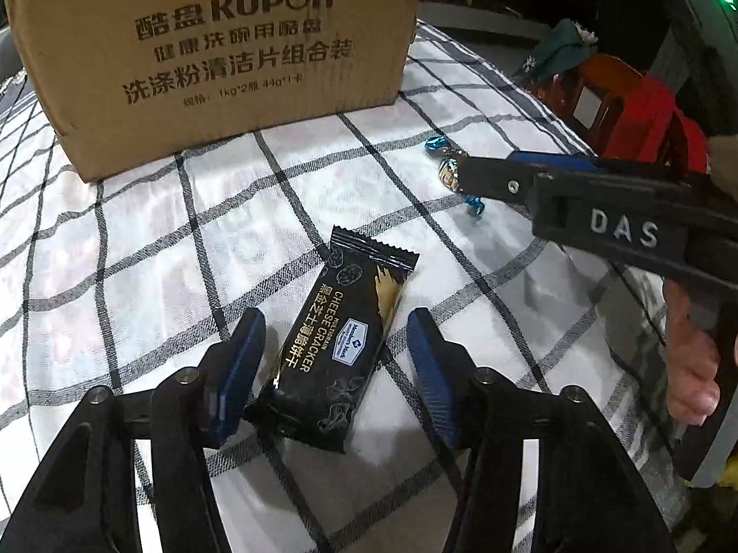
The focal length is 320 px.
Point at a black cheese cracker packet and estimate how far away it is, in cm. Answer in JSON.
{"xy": [345, 296], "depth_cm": 13.1}
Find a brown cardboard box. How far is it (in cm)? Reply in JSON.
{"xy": [225, 34], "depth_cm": 13.5}
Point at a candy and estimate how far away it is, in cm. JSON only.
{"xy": [445, 168], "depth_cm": 18.8}
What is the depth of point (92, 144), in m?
0.144
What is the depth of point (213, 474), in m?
0.091
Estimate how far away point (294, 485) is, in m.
0.093
